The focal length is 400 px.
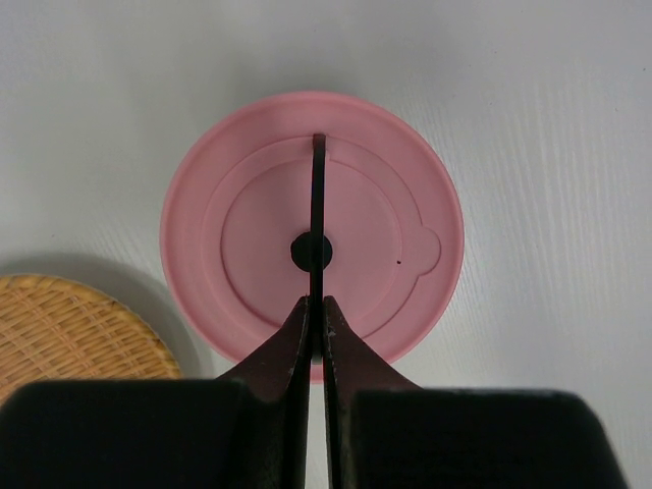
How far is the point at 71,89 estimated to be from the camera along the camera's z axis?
0.218 m

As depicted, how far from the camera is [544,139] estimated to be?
23.1 centimetres

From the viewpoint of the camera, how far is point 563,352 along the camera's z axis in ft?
0.890

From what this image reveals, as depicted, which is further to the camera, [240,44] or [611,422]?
[611,422]

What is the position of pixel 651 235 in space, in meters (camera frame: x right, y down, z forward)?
(0.206, -0.008, 0.249)

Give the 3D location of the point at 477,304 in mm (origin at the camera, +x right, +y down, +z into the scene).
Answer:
(99, 37, 259)

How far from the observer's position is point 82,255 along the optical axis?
0.244 meters

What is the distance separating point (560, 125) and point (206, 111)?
20.4 centimetres

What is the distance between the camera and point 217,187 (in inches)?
6.18

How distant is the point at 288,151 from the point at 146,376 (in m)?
0.185

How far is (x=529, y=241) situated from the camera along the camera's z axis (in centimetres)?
24.8

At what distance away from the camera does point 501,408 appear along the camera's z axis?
33mm

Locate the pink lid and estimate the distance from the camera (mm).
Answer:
(255, 214), 161 mm

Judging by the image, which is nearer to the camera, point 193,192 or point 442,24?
point 193,192

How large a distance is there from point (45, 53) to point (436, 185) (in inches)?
8.61

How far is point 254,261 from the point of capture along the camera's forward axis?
0.166 metres

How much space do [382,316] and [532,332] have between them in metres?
0.152

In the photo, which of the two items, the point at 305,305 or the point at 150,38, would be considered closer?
the point at 305,305
